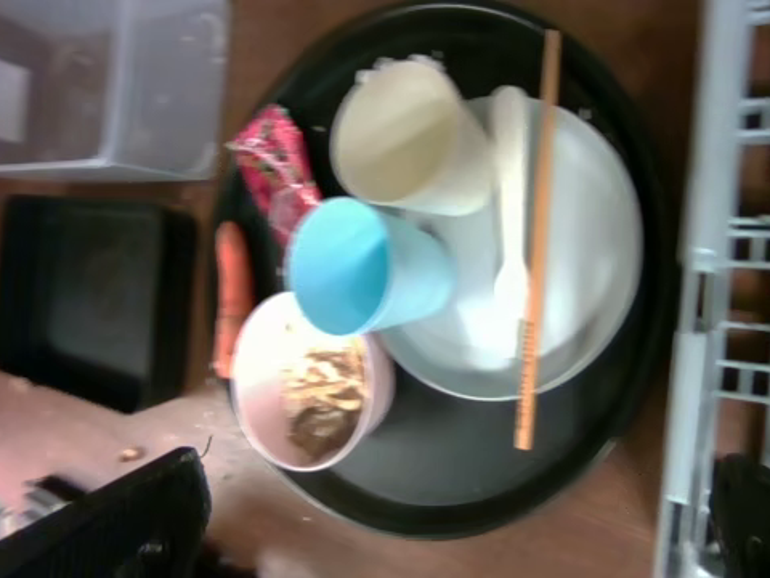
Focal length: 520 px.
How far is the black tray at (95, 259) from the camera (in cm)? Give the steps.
Real size ≈ 19.9 cm
Edge pixels: (85, 399), (100, 202)
Apparent size = √((100 - 85)² + (399 - 202)²) = 198 px
Depth = focal length × real size / apparent size = 520 × 19.9 / 198 = 52.3 cm
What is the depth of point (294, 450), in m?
0.361
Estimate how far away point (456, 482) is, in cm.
34.6
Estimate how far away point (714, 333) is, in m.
0.205
